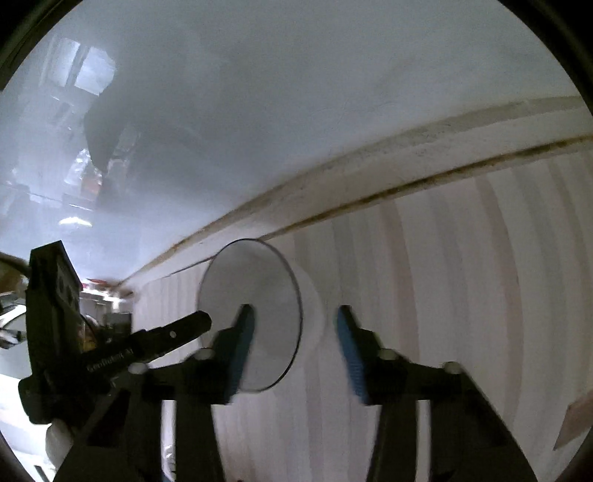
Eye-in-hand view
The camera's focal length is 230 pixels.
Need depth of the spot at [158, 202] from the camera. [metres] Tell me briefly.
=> Around 0.167 meters.
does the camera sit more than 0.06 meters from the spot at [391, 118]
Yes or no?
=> Yes
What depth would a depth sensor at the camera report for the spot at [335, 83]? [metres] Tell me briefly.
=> Roughly 0.085 meters from the viewpoint.
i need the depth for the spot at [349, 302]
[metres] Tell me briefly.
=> Approximately 0.165 meters.
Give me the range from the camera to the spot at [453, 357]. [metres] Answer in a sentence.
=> The camera is 0.111 meters from the spot at [453, 357].
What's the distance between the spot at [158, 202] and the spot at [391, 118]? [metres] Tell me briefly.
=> Estimated: 0.187 meters.
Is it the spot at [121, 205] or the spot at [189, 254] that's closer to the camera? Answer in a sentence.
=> The spot at [121, 205] is in front.
